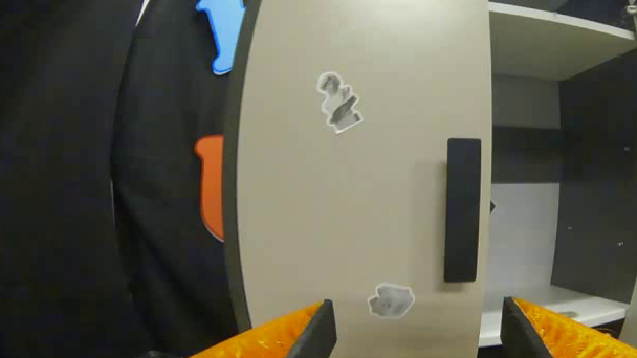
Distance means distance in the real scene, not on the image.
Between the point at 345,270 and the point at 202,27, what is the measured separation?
2.493 feet

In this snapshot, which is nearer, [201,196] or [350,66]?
[350,66]

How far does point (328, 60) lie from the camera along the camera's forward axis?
0.280 meters

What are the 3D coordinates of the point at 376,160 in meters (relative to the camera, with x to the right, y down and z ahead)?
(0.048, -0.017, 0.276)

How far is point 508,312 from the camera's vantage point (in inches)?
4.80

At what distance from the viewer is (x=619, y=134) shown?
304 millimetres

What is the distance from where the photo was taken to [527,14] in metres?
0.253

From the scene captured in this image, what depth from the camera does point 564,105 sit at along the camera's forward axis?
17.45 inches

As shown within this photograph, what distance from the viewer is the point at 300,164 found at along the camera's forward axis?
0.288 meters

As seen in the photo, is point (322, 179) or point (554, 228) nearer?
point (322, 179)

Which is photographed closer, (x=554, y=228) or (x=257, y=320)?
(x=257, y=320)

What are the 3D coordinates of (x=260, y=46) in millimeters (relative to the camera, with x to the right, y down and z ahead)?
(-62, -136, 291)

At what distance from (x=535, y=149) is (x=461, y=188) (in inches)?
14.16

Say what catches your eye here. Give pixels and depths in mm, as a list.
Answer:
- black vertical handle [463,209]: 237 mm

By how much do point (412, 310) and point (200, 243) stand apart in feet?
1.813

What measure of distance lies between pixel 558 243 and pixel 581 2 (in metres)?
0.474

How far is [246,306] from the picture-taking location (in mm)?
309

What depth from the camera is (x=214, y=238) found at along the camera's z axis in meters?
0.702
